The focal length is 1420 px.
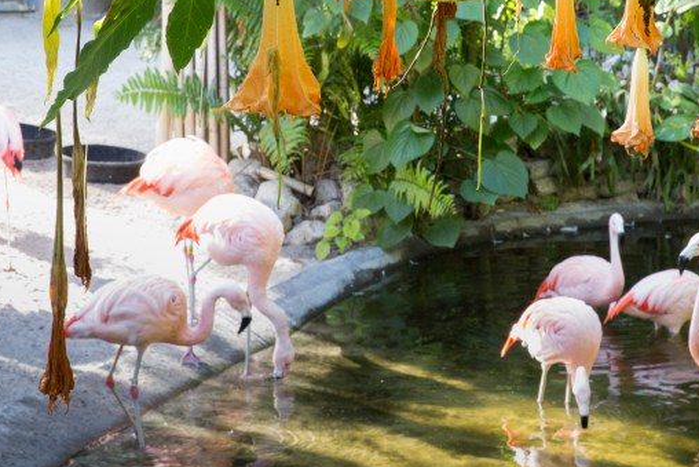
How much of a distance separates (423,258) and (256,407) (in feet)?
6.52

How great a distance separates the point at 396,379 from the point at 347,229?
145cm

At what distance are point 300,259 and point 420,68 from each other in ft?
3.26

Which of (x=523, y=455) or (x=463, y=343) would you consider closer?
(x=523, y=455)

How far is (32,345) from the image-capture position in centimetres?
465

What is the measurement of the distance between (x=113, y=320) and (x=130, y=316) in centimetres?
5

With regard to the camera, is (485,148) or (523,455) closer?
(523,455)

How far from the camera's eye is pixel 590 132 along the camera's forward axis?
23.1 ft

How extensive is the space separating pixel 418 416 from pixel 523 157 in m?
3.08

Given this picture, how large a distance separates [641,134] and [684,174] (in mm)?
5596

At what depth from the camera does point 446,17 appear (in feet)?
3.64

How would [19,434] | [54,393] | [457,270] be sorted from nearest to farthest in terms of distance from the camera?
[54,393] → [19,434] → [457,270]

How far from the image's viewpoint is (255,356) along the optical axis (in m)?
5.11

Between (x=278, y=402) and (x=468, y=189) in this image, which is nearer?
(x=278, y=402)

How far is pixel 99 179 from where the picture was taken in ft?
22.9

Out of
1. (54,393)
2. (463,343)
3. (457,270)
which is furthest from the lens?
(457,270)

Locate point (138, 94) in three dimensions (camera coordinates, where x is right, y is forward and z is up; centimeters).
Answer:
(-98, 665, 65)

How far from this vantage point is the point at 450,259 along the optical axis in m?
6.34

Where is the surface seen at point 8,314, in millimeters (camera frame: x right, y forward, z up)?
(-1168, 4942, -277)

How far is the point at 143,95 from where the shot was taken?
22.0 feet

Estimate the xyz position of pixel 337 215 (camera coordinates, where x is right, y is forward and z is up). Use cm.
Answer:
(-5, 618, 8)

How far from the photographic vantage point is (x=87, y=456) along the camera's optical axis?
408 cm

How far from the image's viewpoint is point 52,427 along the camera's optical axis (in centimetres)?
414
